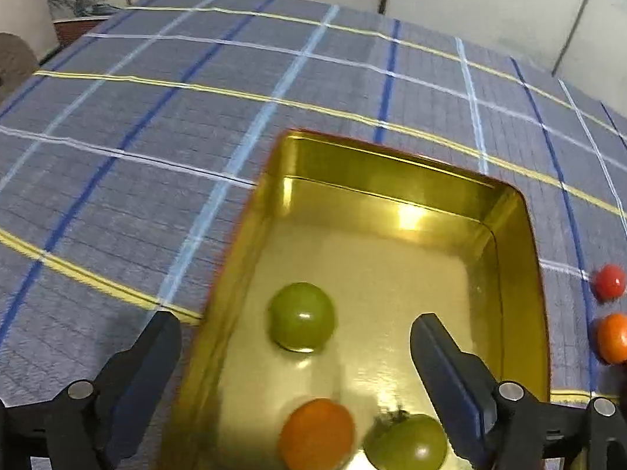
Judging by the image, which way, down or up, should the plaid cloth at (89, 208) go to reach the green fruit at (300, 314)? Down.
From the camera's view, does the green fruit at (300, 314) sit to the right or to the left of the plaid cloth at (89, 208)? Right.
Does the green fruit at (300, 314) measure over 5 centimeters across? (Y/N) N.
